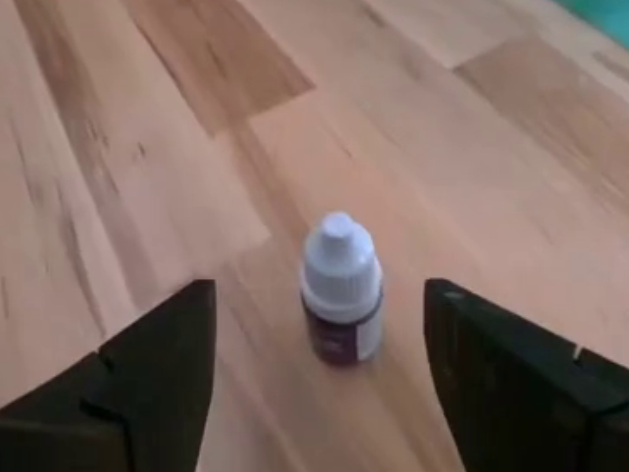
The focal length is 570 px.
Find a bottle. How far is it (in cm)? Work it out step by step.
Position in the image: (342, 271)
Edges: (302, 288), (382, 288)
Size in pixels = 382 - 302 = 80 px
True size ~ 1.7 cm
Depth = focal length * true size / size in pixels = 570 * 1.7 / 80 = 12.1 cm
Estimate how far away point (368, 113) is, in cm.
19.4
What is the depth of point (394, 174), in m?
0.176
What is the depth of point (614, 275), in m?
0.147
